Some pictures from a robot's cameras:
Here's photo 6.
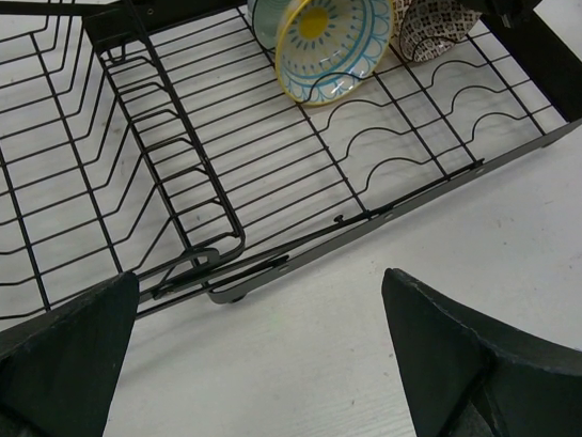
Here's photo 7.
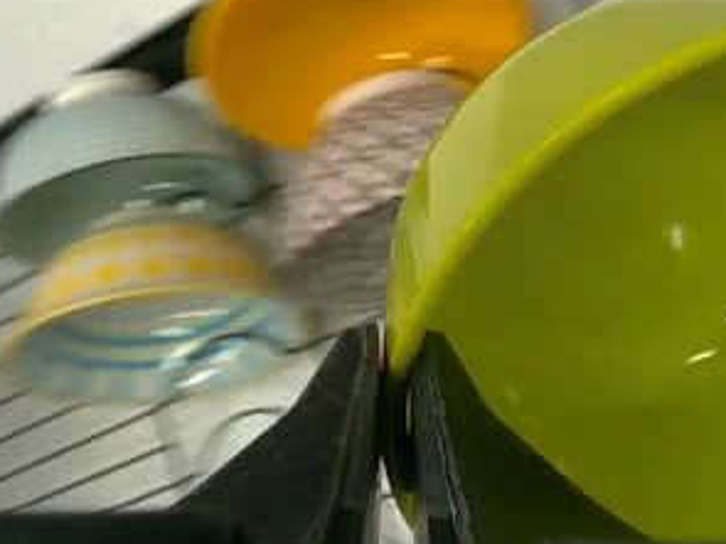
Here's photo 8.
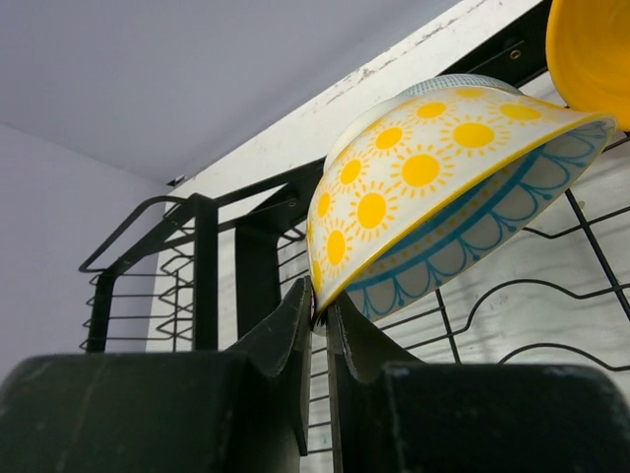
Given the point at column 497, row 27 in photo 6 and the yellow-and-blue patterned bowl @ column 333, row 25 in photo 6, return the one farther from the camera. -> point at column 497, row 27 in photo 6
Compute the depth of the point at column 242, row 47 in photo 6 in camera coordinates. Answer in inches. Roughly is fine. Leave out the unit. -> 17
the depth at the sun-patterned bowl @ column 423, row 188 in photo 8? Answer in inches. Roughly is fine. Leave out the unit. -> 4
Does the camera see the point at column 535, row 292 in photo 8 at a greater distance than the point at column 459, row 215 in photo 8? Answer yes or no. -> yes
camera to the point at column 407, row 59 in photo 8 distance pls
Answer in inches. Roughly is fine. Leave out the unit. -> 14
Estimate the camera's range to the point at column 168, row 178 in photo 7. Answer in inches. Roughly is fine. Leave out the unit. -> 15
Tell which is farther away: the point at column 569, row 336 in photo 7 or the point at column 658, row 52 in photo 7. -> point at column 569, row 336 in photo 7
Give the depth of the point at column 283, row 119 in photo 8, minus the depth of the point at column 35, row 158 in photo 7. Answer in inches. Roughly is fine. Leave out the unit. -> 4
